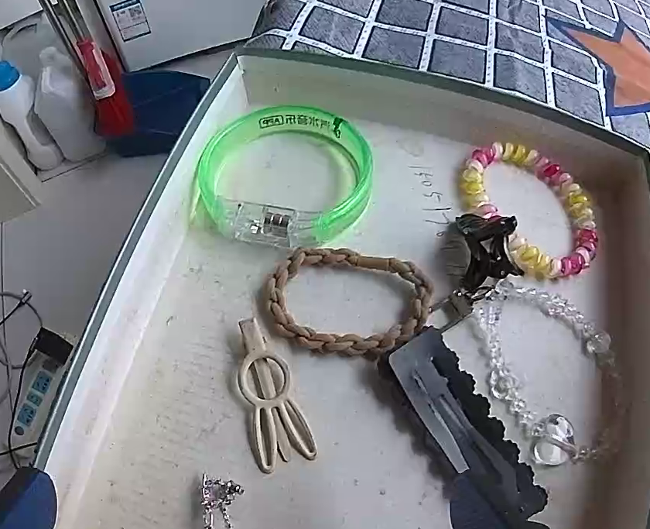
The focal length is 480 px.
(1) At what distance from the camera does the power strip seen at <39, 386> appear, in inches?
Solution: 27.4in
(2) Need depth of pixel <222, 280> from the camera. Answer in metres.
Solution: 0.192m
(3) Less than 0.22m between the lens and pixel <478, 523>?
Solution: yes
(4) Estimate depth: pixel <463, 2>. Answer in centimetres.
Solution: 29.7cm
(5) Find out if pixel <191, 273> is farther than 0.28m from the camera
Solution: no
